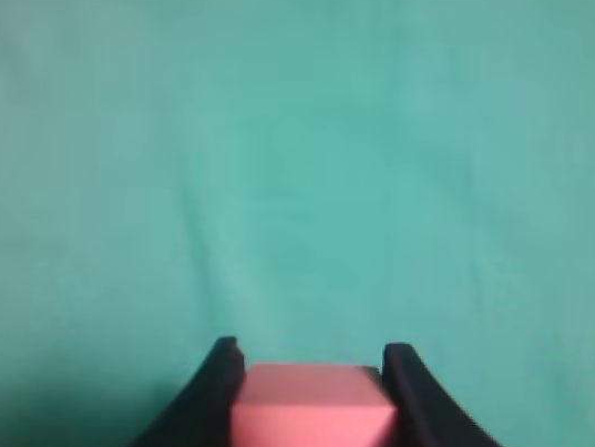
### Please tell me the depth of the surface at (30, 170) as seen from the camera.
25.7cm.

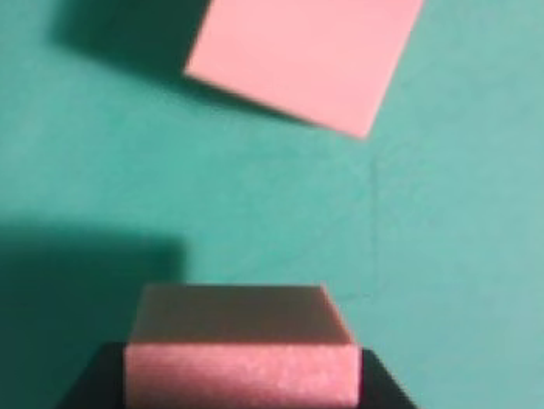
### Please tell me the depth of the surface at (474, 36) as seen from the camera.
15.0cm.

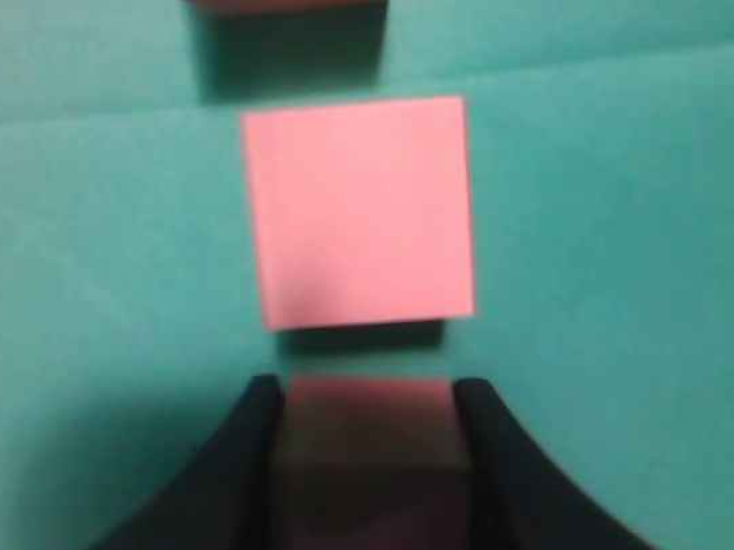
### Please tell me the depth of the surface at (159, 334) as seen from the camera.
12.0cm.

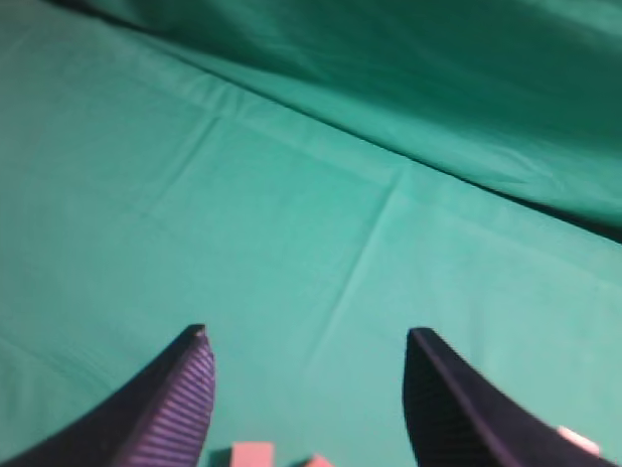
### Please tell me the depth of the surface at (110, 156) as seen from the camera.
57.3cm.

